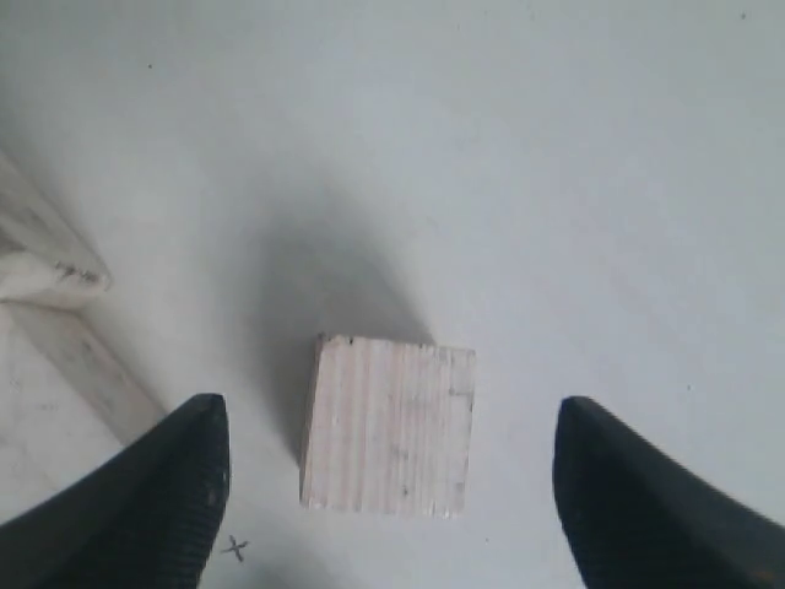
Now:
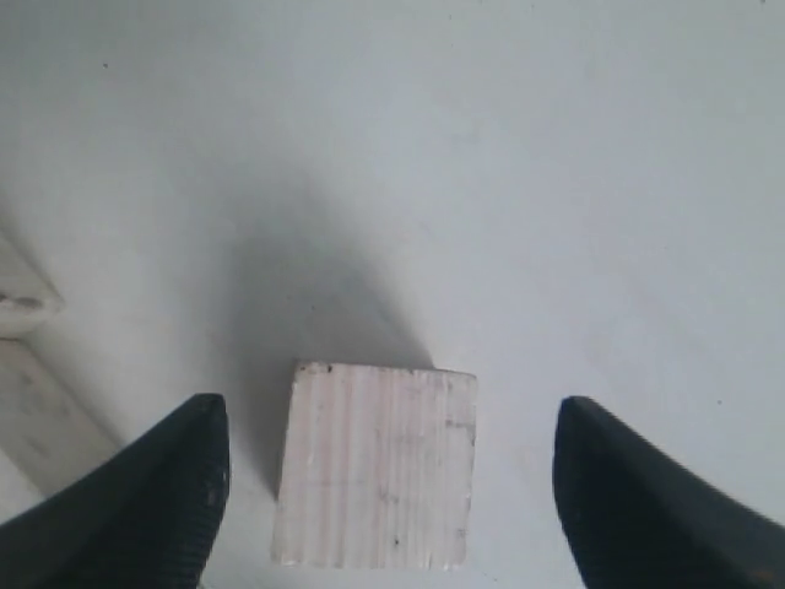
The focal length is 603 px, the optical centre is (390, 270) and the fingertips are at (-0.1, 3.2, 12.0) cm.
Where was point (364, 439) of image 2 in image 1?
[379, 403]
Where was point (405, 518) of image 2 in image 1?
[413, 472]
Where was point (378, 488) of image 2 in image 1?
[391, 445]
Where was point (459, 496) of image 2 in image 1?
[459, 454]
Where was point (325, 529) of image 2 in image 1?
[346, 478]
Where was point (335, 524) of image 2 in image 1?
[355, 474]
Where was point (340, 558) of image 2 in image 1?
[358, 504]
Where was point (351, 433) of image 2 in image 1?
[369, 397]
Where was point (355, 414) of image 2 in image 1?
[372, 380]
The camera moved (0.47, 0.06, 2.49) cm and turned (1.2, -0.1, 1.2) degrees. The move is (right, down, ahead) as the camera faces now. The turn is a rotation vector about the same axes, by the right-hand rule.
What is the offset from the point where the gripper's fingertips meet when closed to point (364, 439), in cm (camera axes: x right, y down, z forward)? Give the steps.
Match in image 1: (379, 403)
Lens distortion: small
Corrected for the turn = (379, 403) rotated by (-1.2, 0.1, -1.2) degrees = (383, 416)
Shift in y = 416 - 439 = -23 px
Pixels from centre = 416 - 270 = 146 px
Depth = (focal length * move down - pixels from centre * move ahead) / shift = (603 * 0.06 - 146 * 2.49) / (-23) = (36.18 - 363.54) / (-23) = -327.36 / (-23) = 14.2 cm
Right of the camera = (x - centre x) * depth / focal length = (364 - 390) * 14.2 / 603 = -0.6 cm
Down from the camera = (y - centre y) * depth / focal length = (439 - 270) * 14.2 / 603 = 4.0 cm
From the fingertips = (right, down, depth) - fingertips = (-0.6, 4.0, 14.2) - (-0.1, 3.2, 12.0) = (-0.5, 0.8, 2.2) cm
Between the fingers? no
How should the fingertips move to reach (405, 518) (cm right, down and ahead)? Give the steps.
Match in image 1: (413, 472)
Lens distortion: small
Corrected for the turn = (413, 472) rotated by (-1.2, 0.1, -1.2) degrees = (419, 486)
Shift in y = 486 - 518 = -32 px
Pixels from centre = 486 - 270 = 216 px
Depth = (focal length * move down - pixels from centre * move ahead) / shift = (603 * 0.06 - 216 * 2.49) / (-32) = (36.18 - 537.84) / (-32) = -501.66 / (-32) = 15.7 cm
Right of the camera = (x - centre x) * depth / focal length = (405 - 390) * 15.7 / 603 = 0.4 cm
Down from the camera = (y - centre y) * depth / focal length = (518 - 270) * 15.7 / 603 = 6.5 cm
From the fingertips = (right, down, depth) - fingertips = (0.4, 6.5, 15.7) - (-0.1, 3.2, 12.0) = (0.5, 3.3, 3.7) cm
Between the fingers? no
